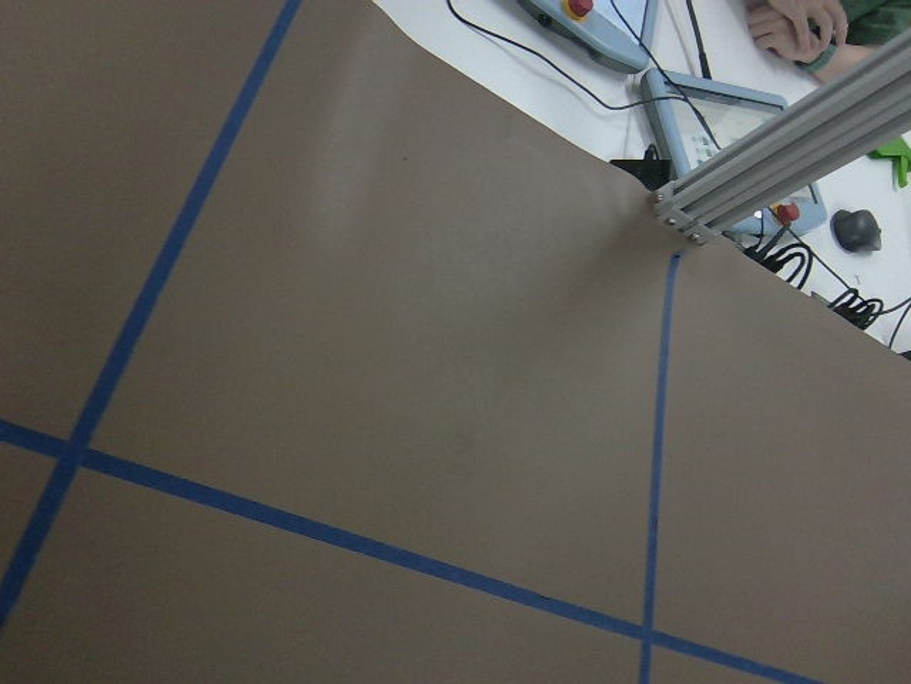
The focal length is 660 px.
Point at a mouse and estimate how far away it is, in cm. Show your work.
Position in the image: (856, 228)
Edges: (856, 211), (856, 251)
Span in the image = 251 - 211 = 40 px
Actual span ≈ 6.0 cm
Depth = focal length · actual span / span in the image = 660 · 6.0 / 40 = 99.0 cm
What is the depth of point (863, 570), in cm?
63.8
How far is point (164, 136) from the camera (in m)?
0.423
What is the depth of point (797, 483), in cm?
63.0
